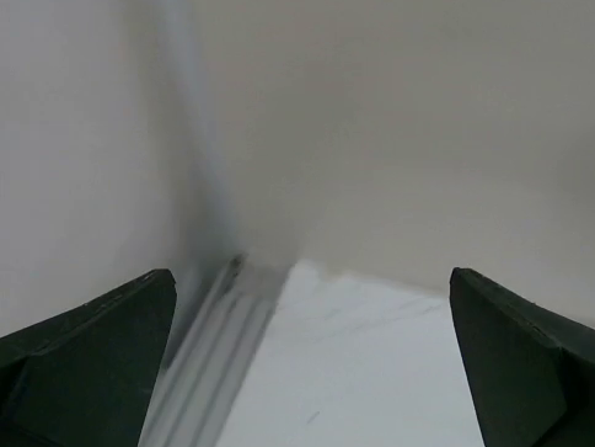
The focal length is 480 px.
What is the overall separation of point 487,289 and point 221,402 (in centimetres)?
53.6

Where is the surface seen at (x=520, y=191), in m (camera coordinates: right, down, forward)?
(0.239, -0.034, 0.499)

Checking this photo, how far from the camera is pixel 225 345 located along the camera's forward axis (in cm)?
65.3

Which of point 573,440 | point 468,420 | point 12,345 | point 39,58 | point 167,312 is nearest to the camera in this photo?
point 573,440

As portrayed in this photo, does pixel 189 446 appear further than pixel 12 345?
Yes

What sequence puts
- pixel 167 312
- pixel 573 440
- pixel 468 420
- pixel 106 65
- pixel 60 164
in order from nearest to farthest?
pixel 573 440
pixel 167 312
pixel 60 164
pixel 106 65
pixel 468 420

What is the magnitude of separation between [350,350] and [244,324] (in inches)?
6.11

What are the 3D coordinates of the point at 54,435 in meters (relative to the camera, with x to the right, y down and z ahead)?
(-0.043, 0.037, 0.087)

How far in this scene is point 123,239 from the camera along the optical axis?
22.71 inches

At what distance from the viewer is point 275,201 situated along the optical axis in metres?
0.62

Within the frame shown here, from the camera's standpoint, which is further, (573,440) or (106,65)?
(106,65)

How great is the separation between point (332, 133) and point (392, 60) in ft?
0.35

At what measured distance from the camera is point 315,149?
0.54 metres

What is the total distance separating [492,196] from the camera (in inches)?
20.30

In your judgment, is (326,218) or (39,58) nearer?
(39,58)

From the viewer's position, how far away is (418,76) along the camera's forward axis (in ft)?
1.46

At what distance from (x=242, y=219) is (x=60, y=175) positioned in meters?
0.26

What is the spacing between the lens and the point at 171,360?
2.284ft

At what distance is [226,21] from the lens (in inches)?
18.35

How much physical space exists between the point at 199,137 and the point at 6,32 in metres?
0.24

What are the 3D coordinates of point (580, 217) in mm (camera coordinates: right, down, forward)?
(306, -7, 499)

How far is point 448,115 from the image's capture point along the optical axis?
464 millimetres
